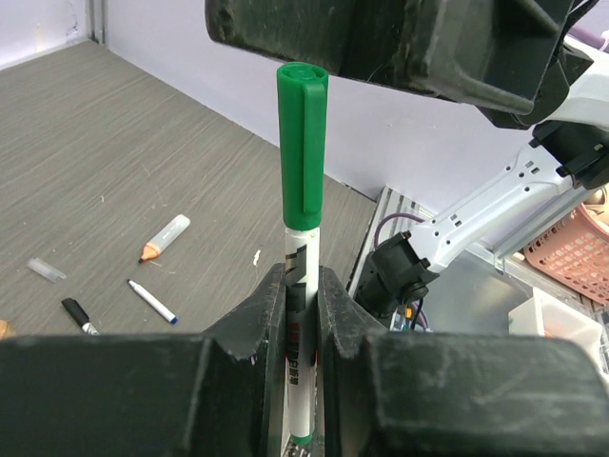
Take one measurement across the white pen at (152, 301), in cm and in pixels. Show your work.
Physical size ≈ 8.8 cm
Endpoints: (127, 279), (176, 322)
Size in the image = √((176 − 127)² + (322 − 279)²) = 65 px
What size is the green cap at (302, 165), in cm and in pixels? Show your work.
Physical size ≈ 4.2 cm
Endpoints: (302, 63), (302, 229)
Size in the image = 229 − 63 = 166 px
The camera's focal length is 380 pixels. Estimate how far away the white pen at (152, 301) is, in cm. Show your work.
Distance = focal length × physical size / size in the image = 380 × 8.8 / 65 = 51.4 cm
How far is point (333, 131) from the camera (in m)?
0.787
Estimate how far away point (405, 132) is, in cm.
74.0
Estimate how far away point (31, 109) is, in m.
0.614
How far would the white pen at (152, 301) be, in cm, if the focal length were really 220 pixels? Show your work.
Distance = focal length × physical size / size in the image = 220 × 8.8 / 65 = 29.8 cm
